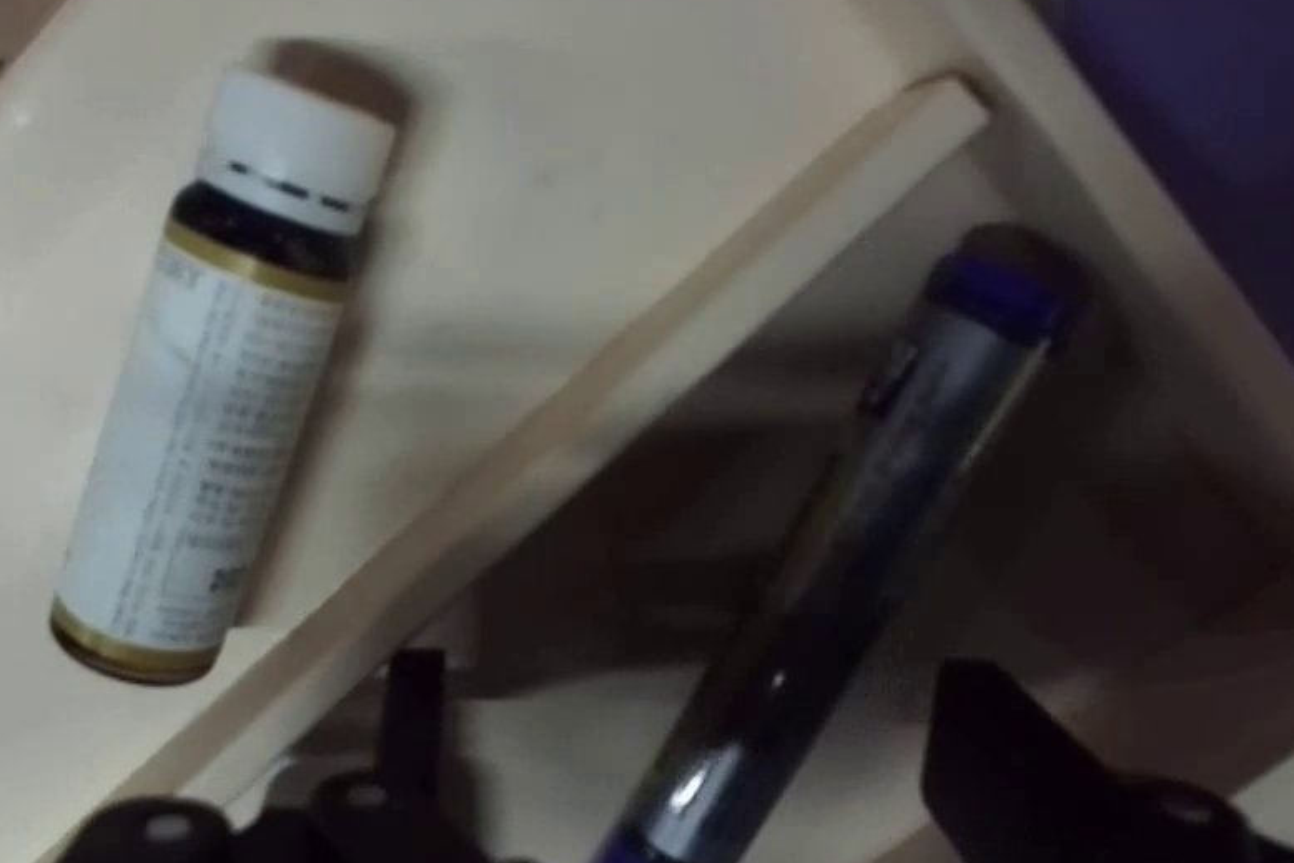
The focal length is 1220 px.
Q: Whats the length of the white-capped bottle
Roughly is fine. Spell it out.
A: Eight centimetres
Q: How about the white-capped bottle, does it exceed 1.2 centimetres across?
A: Yes
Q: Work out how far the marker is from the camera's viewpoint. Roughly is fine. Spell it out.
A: Sixteen centimetres
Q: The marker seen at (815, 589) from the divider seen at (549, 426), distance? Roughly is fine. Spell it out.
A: Four centimetres
